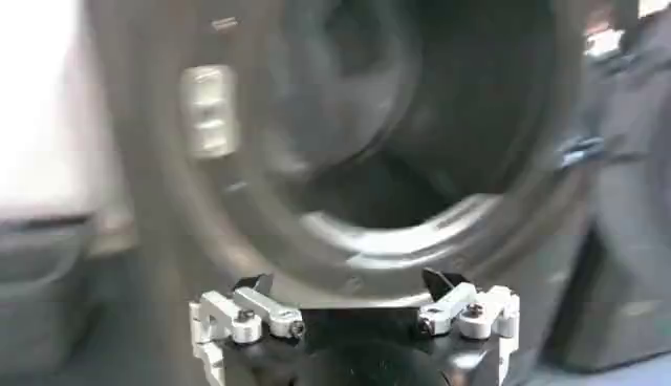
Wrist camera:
The depth of the spot at pixel x=652, y=344 is 0.78 m.
The scene depth at the spot at pixel x=639, y=342 is 0.76 m.
From the viewpoint of this photo, the spot at pixel x=635, y=337 is 0.75 m away.
